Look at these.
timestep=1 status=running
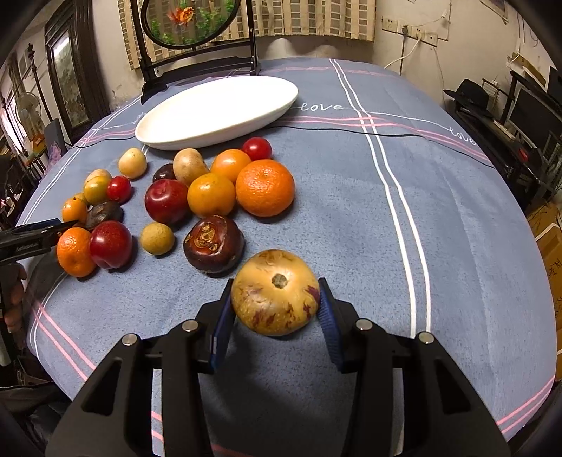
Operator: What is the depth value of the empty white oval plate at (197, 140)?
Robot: Approx. 8.2 inches.
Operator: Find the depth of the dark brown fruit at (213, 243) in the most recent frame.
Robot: Approx. 5.2 inches.
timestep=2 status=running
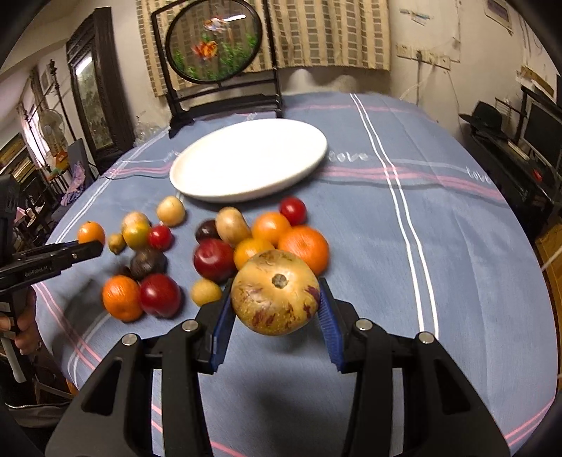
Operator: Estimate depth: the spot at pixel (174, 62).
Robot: Approx. 17.9 inches.
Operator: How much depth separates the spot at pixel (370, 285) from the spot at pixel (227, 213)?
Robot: Approx. 1.5 inches.
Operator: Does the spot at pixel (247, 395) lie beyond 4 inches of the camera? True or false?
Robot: True.
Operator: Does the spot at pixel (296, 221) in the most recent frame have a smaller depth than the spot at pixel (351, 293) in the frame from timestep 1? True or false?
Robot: False.
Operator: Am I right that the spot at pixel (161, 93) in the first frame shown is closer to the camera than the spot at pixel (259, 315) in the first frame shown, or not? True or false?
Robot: False.
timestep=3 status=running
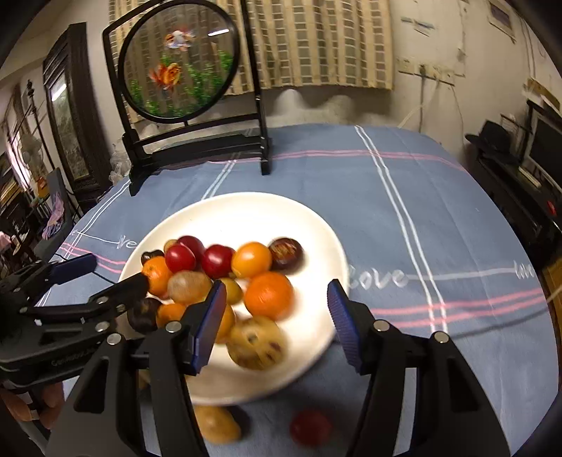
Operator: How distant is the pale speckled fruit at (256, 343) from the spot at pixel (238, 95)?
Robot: Approx. 42.8 inches.
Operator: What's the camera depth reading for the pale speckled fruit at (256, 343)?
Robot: Approx. 5.6 inches.
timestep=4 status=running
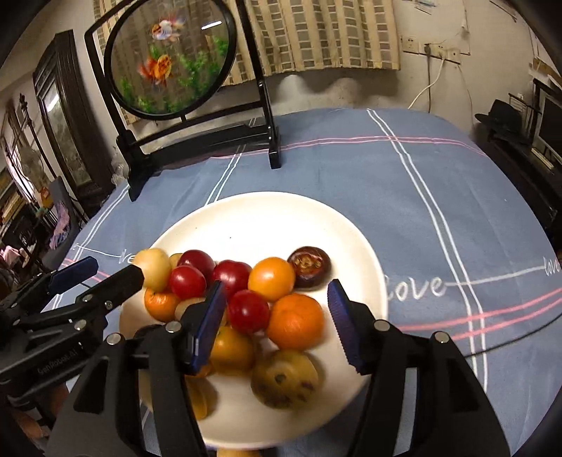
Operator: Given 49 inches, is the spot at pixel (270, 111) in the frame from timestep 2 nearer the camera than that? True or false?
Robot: True.
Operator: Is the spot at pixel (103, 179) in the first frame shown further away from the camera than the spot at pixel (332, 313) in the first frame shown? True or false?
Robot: True.
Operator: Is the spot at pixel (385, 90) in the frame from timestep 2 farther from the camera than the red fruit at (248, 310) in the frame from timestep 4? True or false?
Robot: True.
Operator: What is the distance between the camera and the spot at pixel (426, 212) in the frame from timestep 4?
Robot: Approx. 8.3 inches.
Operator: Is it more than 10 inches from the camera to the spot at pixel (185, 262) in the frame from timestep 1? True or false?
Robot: False.
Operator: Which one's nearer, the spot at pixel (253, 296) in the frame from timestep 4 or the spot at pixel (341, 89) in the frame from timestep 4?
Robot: The spot at pixel (253, 296) in the frame from timestep 4.
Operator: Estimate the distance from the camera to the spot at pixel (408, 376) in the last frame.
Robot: Approx. 4.5 inches.
